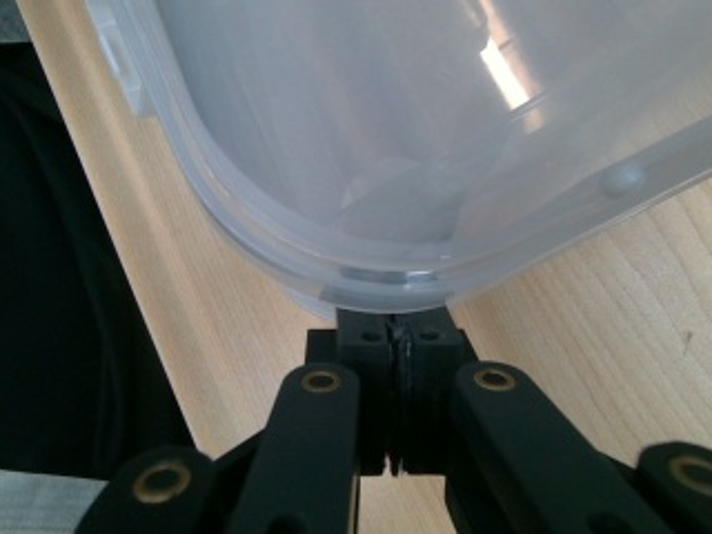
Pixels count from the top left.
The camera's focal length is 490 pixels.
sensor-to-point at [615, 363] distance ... 208 millimeters
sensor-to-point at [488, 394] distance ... 69 millimeters
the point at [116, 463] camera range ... 245 millimeters
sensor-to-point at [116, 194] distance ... 251 millimeters
